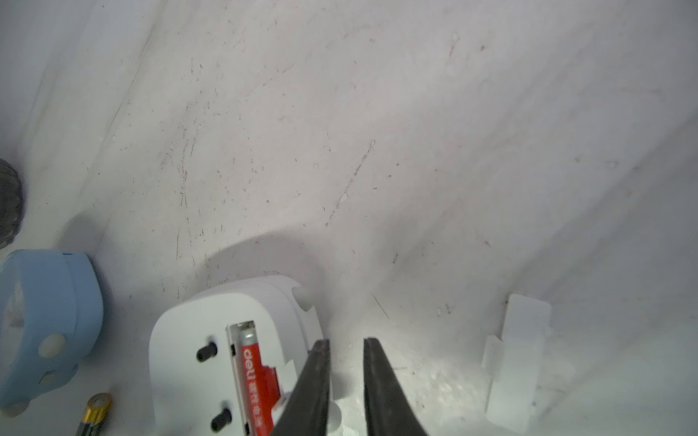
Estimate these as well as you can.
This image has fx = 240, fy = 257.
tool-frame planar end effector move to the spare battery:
0.192 metres left, 0.123 metres down
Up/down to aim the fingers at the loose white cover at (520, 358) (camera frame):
down
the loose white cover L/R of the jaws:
right
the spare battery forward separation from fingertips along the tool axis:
0.040 metres
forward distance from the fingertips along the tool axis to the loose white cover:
0.011 metres
